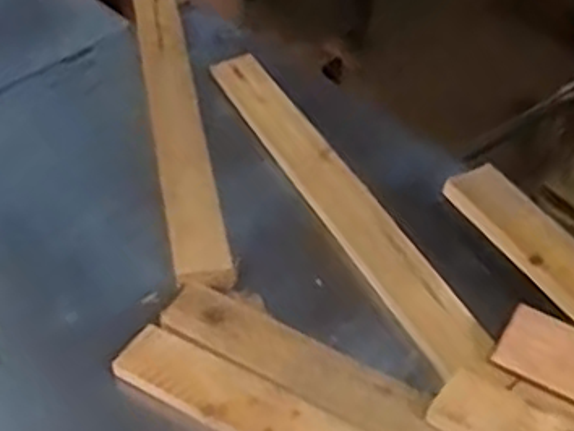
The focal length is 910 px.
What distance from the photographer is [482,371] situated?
2.224 feet

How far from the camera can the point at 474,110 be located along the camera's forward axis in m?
2.62

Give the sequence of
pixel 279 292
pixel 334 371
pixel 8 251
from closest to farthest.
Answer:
pixel 334 371
pixel 279 292
pixel 8 251

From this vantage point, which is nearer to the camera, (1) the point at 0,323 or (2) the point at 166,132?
(1) the point at 0,323

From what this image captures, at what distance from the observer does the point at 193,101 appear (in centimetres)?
98.4

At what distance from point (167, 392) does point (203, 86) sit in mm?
401

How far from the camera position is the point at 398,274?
76.8cm

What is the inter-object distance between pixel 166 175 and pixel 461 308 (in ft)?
1.07

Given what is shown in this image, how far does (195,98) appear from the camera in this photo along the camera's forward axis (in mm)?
979

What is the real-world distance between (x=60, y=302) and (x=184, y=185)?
16.8 cm

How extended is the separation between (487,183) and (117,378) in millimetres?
343

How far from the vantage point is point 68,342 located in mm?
771

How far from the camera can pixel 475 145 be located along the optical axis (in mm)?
1433

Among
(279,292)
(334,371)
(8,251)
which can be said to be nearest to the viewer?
(334,371)

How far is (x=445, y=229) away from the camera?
0.86m

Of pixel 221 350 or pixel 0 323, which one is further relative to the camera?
pixel 0 323

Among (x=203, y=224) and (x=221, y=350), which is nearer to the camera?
(x=221, y=350)

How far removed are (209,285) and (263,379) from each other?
11.9 cm

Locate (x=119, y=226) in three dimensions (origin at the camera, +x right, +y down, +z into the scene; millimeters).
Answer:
(-162, 11, 884)

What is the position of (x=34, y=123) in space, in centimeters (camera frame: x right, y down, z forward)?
(-26.7, -9.6, 98.1)

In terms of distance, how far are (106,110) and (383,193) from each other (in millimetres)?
320

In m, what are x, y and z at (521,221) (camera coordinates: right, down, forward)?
(0.190, 0.005, 0.727)

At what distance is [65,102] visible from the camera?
101.2 cm
